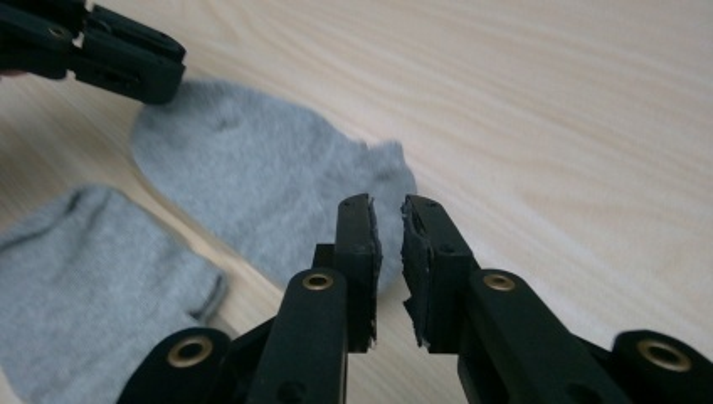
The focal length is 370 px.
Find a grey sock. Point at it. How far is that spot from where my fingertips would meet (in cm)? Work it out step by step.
Where the fingertips would meet: pixel (384, 223), depth: about 11.2 cm
Grey sock: pixel (241, 155), depth: about 18.6 cm
Ahead = object depth - fingertip depth = 18.6 - 11.2 = 7.4 cm
Right of the fingertips: about -6.7 cm
Down from the fingertips: about -3.0 cm
Total distance = sqrt(ahead^2 + right^2 + down^2) = sqrt(7.4^2 + (-6.7)^2 + (-3.0)^2) = 10.4 cm
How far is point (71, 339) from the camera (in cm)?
15.2
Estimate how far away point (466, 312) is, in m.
0.074
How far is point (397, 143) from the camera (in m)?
0.174
